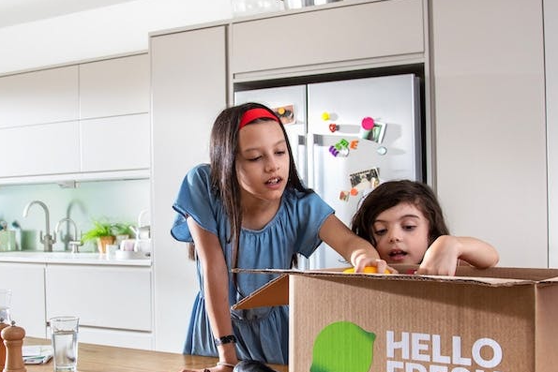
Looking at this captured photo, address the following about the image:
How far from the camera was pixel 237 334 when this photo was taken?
5.99 ft

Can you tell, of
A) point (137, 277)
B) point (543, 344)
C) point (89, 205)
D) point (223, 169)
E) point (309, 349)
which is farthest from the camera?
point (89, 205)

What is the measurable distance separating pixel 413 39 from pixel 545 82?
605 mm

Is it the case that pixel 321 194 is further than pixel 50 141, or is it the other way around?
pixel 50 141

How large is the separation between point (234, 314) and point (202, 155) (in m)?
2.03

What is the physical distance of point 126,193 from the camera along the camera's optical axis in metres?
4.81

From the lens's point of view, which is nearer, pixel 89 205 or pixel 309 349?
pixel 309 349

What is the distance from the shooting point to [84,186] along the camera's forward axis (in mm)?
5007

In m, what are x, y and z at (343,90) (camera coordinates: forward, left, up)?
(3.39, -0.30, 0.44)

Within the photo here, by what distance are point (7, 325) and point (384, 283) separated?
37.3 inches

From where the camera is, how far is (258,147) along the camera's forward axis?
1624 millimetres

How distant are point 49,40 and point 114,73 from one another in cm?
102

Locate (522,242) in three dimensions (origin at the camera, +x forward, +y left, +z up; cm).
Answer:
(312, -104, -24)

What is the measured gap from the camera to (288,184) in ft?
6.13

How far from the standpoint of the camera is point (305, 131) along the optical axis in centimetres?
350

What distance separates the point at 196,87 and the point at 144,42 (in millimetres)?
1057

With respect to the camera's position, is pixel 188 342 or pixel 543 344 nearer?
pixel 543 344

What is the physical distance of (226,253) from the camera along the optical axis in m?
1.78

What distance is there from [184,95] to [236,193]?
88.1 inches

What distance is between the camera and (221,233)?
178cm

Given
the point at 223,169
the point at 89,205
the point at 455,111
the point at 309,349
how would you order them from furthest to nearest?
1. the point at 89,205
2. the point at 455,111
3. the point at 223,169
4. the point at 309,349

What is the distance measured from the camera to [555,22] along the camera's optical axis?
3112mm

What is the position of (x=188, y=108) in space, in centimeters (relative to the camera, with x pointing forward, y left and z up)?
(387, 49, 41)
